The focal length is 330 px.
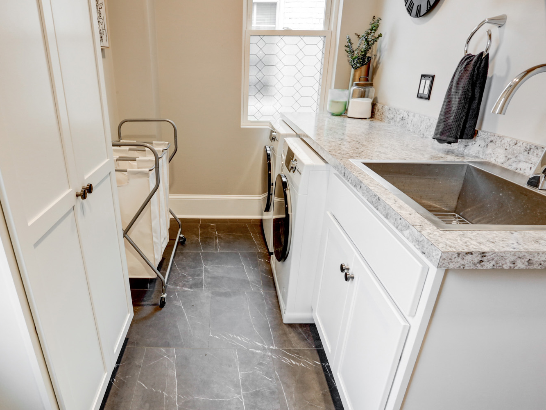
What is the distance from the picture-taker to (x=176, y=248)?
252 cm

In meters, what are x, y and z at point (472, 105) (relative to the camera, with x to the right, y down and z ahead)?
(0.85, -0.42, 1.43)

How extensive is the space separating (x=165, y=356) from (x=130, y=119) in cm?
150

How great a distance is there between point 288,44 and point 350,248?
6.96ft

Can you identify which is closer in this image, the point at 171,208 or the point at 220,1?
the point at 220,1

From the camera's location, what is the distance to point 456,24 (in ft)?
5.39

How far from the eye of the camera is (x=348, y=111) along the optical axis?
97.4 inches

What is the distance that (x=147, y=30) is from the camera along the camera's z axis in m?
2.31

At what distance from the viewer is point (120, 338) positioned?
1.50m

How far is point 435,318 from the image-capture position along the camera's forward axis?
767mm

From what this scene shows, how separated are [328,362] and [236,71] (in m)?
2.20

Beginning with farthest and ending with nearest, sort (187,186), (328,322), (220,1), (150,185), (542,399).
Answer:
(187,186) → (220,1) → (150,185) → (328,322) → (542,399)

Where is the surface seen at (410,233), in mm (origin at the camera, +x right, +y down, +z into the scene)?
(319, 67, 781)

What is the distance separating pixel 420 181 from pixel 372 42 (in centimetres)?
152

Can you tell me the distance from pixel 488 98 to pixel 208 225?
2.20 meters

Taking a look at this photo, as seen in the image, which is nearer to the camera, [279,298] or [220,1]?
[279,298]

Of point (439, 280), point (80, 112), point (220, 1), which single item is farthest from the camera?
point (220, 1)

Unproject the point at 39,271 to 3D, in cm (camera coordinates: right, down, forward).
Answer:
(-59, 17, 84)

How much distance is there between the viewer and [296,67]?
278cm

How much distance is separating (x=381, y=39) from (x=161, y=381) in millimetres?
2571

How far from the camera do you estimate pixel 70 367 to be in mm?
1006

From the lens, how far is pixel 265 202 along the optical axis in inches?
111

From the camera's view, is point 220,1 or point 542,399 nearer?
point 542,399
